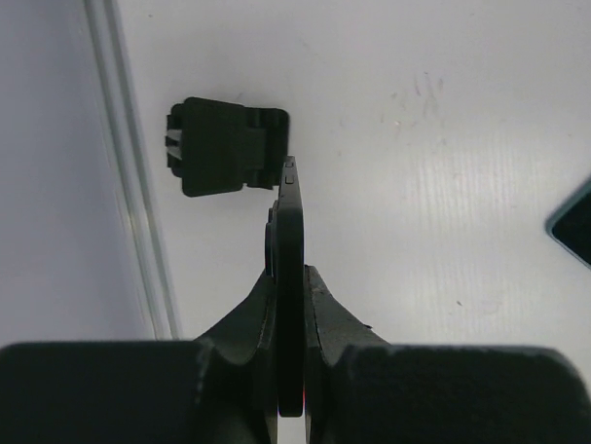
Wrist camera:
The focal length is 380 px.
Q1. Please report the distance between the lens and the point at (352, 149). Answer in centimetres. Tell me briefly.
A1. From the lens, the point at (352, 149) is about 35.4 centimetres away.

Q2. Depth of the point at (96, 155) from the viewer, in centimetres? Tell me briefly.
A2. The point at (96, 155) has a depth from the camera of 41.1 centimetres.

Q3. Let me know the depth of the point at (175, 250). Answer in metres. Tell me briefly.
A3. In camera coordinates, the point at (175, 250) has a depth of 0.405 metres.

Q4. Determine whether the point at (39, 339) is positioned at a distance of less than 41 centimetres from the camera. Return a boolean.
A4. True

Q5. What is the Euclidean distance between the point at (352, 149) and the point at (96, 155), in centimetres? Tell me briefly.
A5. Measured point to point, the point at (352, 149) and the point at (96, 155) are 27.3 centimetres apart.

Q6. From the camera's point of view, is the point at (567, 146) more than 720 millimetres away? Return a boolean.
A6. False

